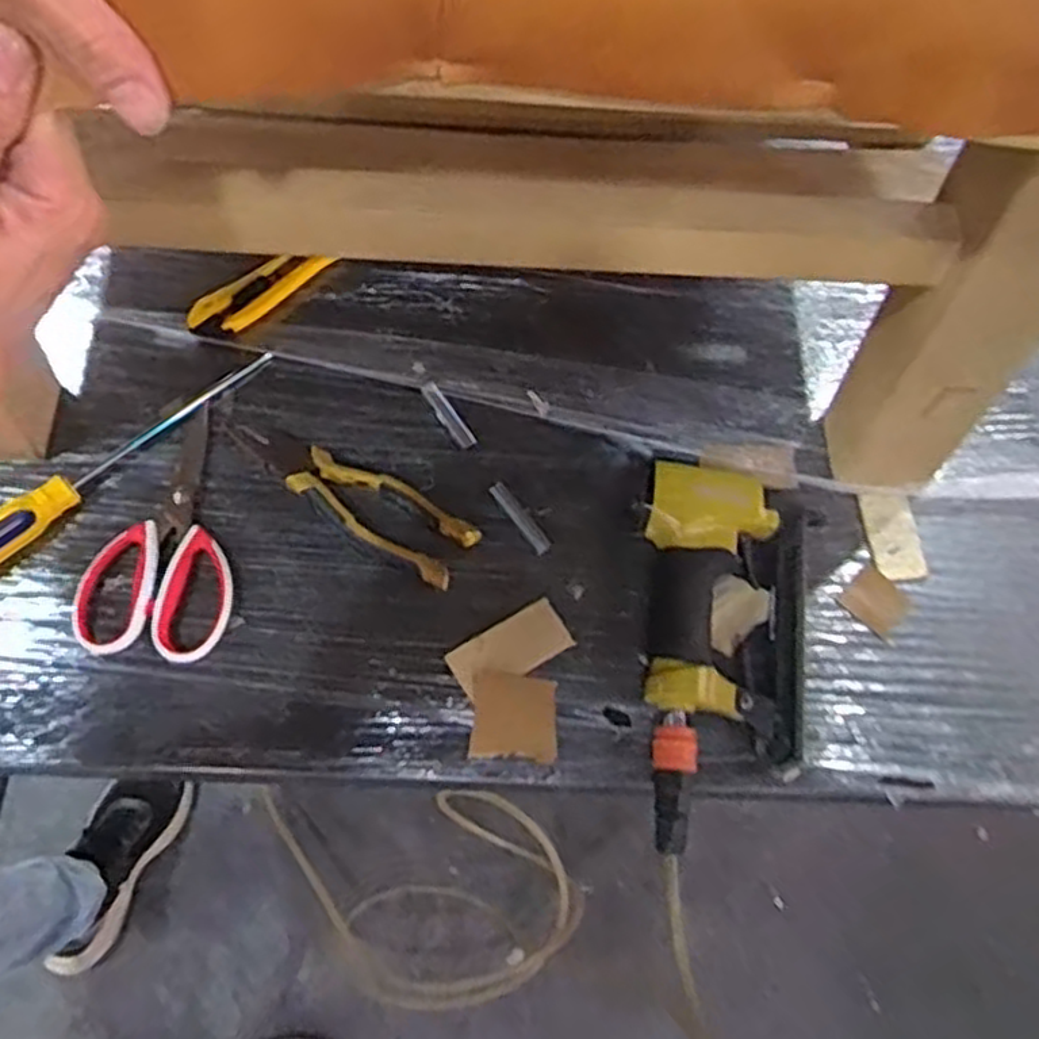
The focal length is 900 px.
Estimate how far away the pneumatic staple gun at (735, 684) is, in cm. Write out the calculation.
Edges: (684, 463), (682, 853)
True size parallel to the image plane ≈ 26.1 cm
Size in pixels = √((684 - 682)² + (853 - 463)²) = 390 px
Depth = focal length · true size / size in pixels = 900 · 26.1 / 390 = 60.2 cm
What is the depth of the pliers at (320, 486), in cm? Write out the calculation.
Edges: (226, 425), (445, 564)
True size parallel to the image plane ≈ 18.8 cm
Size in pixels = √((445 - 226)² + (564 - 425)²) = 259 px
Depth = focal length · true size / size in pixels = 900 · 18.8 / 259 = 65.3 cm
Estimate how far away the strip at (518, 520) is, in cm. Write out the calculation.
Edges: (494, 483), (546, 552)
True size parallel to the image plane ≈ 6.3 cm
Size in pixels = √((546 - 494)² + (552 - 483)²) = 86 px
Depth = focal length · true size / size in pixels = 900 · 6.3 / 86 = 65.9 cm
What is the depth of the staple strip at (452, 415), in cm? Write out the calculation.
Edges: (423, 383), (471, 448)
True size parallel to the image plane ≈ 6.1 cm
Size in pixels = √((471 - 423)² + (448 - 383)²) = 81 px
Depth = focal length · true size / size in pixels = 900 · 6.1 / 81 = 67.8 cm
